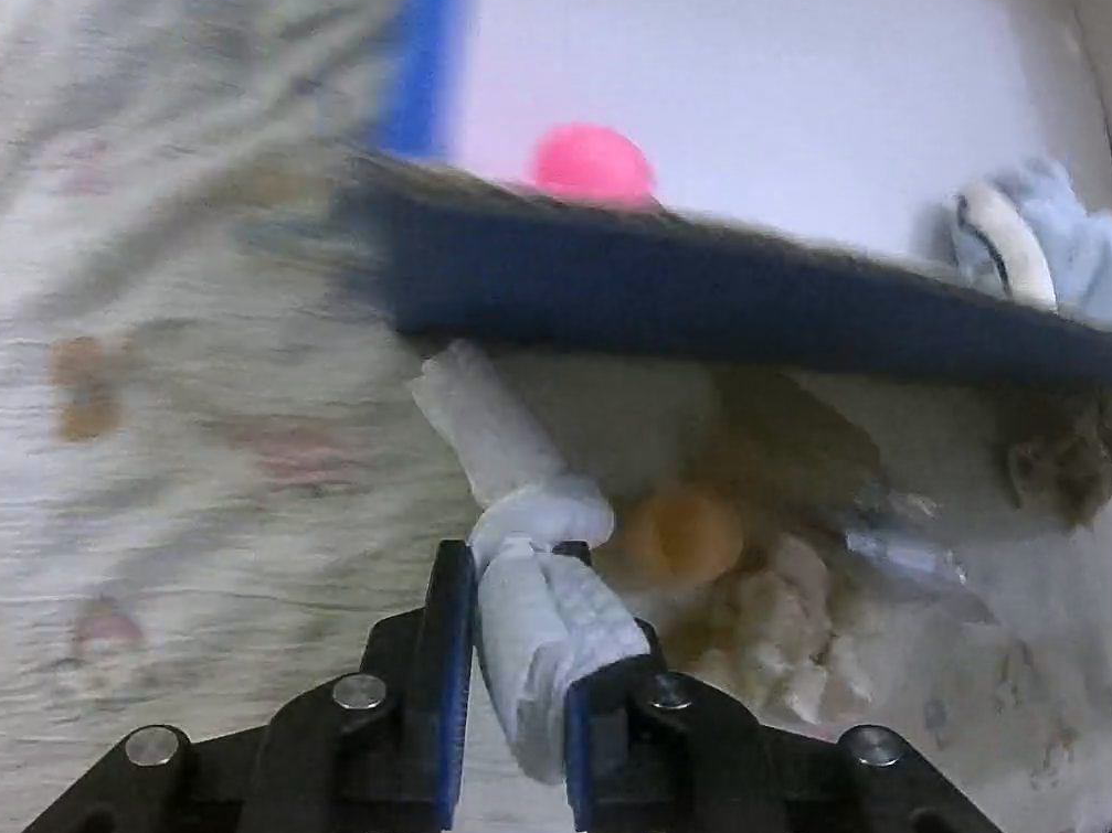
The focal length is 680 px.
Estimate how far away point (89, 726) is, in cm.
12.9
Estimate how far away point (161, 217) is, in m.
0.16
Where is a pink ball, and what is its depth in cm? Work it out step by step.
Location: (591, 163)
Endpoints: (534, 152), (654, 174)
Span in the image = sqrt((654 - 534)**2 + (174 - 152)**2) = 122 px
Real span ~ 2.8 cm
Depth = focal length * real span / span in the image = 680 * 2.8 / 122 = 15.6 cm
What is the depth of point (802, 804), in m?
0.06
